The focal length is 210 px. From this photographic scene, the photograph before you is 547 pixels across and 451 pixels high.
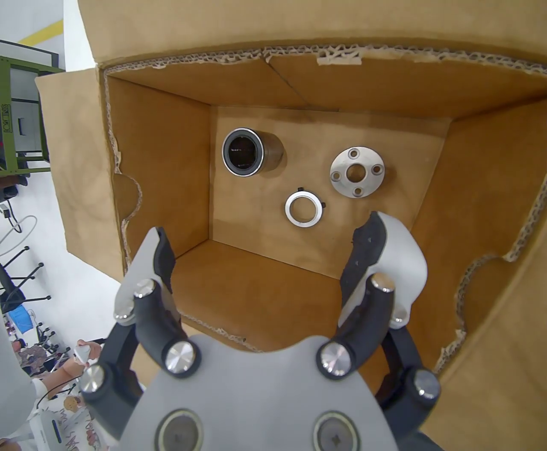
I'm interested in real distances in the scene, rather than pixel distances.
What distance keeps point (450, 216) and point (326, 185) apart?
0.133 m

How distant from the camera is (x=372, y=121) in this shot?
0.218 meters

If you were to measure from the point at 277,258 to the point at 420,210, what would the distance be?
0.657 feet

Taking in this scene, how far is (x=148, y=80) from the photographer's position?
6.78 inches

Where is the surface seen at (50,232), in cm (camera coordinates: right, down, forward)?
(-223.6, 13.2, 199.1)

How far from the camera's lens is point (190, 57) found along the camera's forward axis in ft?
0.422

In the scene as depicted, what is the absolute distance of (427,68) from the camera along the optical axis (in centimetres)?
9.1

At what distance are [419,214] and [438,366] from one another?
0.156m

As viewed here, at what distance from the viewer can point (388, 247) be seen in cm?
7.6

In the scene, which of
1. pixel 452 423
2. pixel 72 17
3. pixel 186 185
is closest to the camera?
pixel 452 423

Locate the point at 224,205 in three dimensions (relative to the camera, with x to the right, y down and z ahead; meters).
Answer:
(-0.067, -0.024, 0.332)

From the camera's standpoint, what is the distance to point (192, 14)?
0.105m

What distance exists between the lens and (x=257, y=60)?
115 mm

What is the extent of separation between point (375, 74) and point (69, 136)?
11.18 inches

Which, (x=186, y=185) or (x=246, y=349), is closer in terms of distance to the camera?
(x=246, y=349)

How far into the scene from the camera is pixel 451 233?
0.494 feet

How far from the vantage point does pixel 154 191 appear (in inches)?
9.26

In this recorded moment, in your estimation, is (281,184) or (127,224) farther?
(281,184)

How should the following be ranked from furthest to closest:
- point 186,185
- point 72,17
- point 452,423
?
1. point 72,17
2. point 186,185
3. point 452,423

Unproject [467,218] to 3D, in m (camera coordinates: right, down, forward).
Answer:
(0.145, -0.001, 0.134)

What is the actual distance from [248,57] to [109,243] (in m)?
0.234

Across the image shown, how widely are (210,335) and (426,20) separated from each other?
10.12 inches

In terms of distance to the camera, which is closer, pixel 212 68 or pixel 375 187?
pixel 212 68
